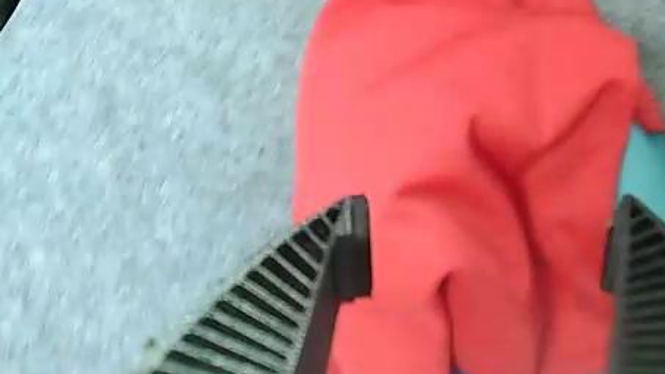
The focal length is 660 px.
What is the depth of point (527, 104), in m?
0.26
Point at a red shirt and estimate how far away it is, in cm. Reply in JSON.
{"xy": [485, 74], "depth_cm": 26.7}
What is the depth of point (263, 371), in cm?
8.7
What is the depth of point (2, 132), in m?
0.40
